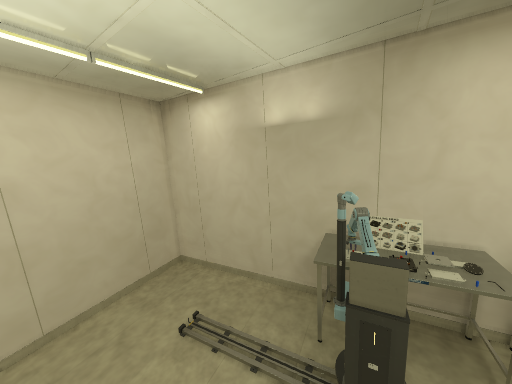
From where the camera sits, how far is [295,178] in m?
2.38

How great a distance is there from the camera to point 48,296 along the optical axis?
209.4 cm

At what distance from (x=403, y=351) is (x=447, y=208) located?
139.0 cm

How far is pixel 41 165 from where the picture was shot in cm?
202.1

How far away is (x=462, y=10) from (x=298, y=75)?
124.7 centimetres

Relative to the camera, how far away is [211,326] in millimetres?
2163

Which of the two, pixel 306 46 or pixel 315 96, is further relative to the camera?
pixel 315 96

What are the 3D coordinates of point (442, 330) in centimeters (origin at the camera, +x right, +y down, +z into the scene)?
(180.1, 133.8, 194.3)

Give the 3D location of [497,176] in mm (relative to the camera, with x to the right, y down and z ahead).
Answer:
(1931, -124, 1609)

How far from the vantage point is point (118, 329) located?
2.20 meters

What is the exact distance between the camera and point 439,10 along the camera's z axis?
1.43 m

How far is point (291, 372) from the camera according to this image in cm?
164.5

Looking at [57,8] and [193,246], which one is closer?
[57,8]

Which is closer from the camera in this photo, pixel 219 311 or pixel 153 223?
pixel 219 311

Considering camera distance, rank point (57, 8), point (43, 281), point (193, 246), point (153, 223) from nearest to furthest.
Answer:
point (57, 8) → point (43, 281) → point (153, 223) → point (193, 246)

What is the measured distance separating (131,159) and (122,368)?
2.33 meters

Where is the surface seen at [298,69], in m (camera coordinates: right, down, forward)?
(0.452, -1.302, 2.138)

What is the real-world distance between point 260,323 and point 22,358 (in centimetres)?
231.2

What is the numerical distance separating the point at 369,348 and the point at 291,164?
1.74 m

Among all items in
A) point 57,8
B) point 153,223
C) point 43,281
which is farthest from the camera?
point 153,223

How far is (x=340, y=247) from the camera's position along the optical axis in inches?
47.76

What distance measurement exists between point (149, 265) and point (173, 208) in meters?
0.95

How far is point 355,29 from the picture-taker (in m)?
1.59
